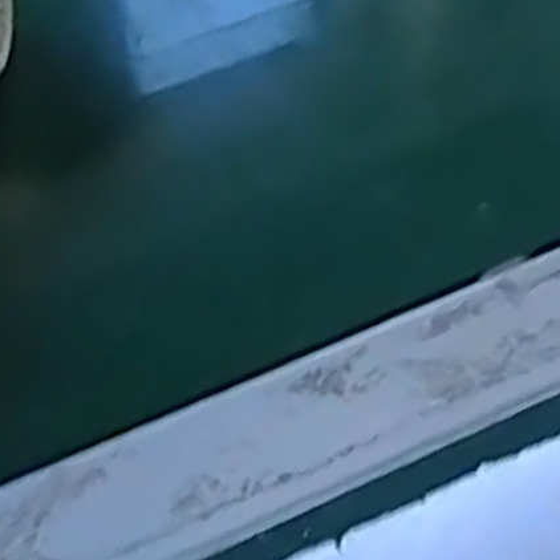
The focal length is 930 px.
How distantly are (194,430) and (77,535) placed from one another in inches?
1.69

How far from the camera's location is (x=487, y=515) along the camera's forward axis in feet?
0.705

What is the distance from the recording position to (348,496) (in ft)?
0.832

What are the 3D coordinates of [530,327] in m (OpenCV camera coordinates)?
(0.074, 0.014, 0.284)

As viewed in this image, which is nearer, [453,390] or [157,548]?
[157,548]

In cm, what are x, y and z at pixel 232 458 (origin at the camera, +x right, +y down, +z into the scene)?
(-1.3, 5.0, 25.8)

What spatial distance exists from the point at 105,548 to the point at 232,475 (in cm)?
3.9

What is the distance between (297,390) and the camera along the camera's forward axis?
27.2cm

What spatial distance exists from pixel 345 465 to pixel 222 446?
0.035 meters

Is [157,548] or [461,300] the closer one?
[157,548]

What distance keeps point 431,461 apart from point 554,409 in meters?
0.040

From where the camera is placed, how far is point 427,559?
0.685ft

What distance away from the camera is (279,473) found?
0.845 feet

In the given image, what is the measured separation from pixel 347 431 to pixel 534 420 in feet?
0.175

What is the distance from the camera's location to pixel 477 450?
26.4 centimetres

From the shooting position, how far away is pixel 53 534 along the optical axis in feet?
0.809

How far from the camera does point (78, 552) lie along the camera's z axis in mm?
244

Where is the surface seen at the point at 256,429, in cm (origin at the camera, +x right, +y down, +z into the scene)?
(-0.7, 4.2, 26.4)

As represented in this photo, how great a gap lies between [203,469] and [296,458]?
2.6 centimetres

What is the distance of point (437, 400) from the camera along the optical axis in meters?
0.271
